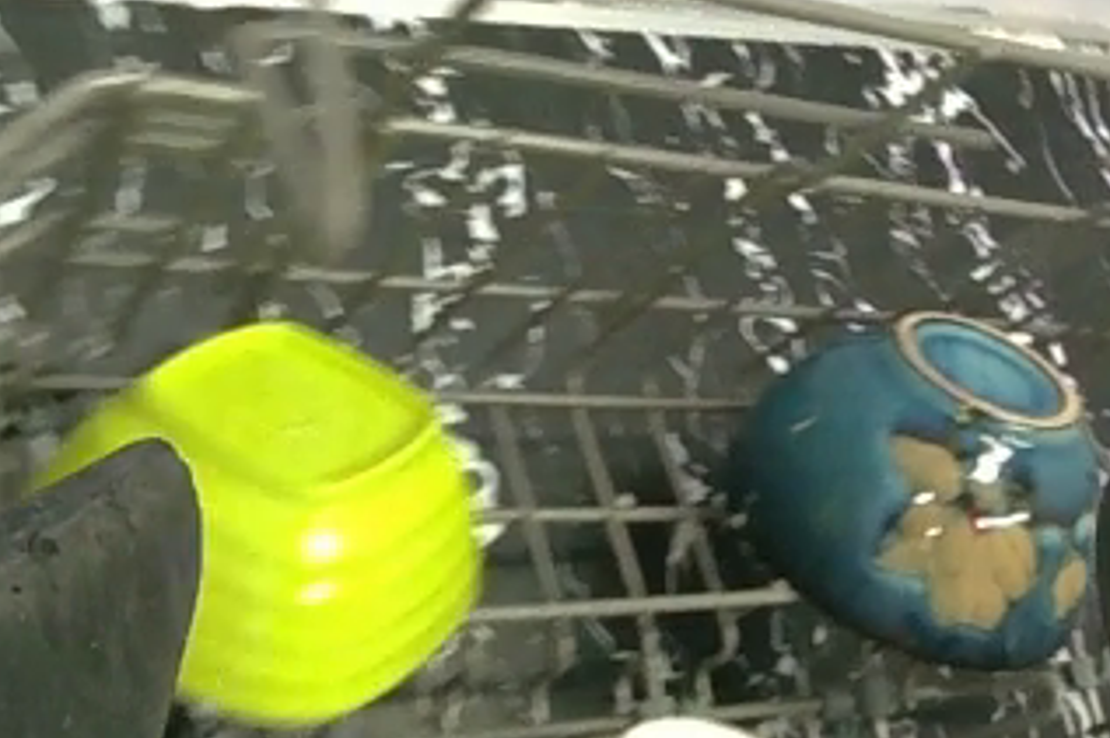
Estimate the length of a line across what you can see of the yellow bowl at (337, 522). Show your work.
True size ≈ 9.3 cm
Edge pixels: (177, 354), (396, 683)
Size in the image = √((396 − 177)² + (683 − 354)²) = 395 px
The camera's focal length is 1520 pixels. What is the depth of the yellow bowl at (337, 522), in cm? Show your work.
Depth = focal length × true size ÷ size in the image = 1520 × 9.3 ÷ 395 = 35.8 cm
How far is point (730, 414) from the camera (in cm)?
57.6
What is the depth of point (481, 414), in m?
0.513
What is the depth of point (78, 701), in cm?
11.7
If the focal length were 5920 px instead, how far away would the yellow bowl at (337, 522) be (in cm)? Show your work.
Depth = focal length × true size ÷ size in the image = 5920 × 9.3 ÷ 395 = 139.4 cm
